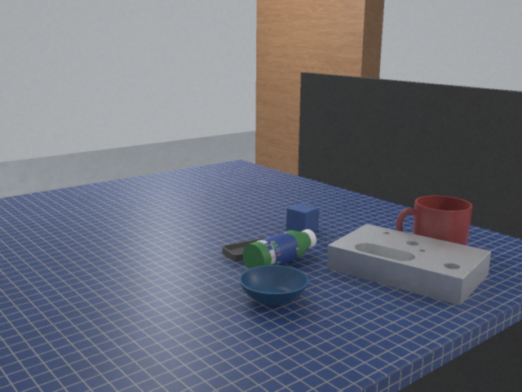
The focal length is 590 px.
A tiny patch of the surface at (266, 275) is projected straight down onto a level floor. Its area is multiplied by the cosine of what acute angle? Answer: About 56 degrees
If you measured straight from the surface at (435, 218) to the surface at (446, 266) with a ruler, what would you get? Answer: About 5 in
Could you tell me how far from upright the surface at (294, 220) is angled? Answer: About 0 degrees
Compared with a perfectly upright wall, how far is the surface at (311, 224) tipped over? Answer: About 0 degrees
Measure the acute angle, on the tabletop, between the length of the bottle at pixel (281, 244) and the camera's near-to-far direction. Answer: About 44 degrees
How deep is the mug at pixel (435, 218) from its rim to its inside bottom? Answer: About 3 in
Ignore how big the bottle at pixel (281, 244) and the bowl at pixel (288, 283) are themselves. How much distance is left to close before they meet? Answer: About 1 in
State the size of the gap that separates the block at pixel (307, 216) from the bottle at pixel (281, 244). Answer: About 3 in
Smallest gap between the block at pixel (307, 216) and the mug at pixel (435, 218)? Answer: About 6 in
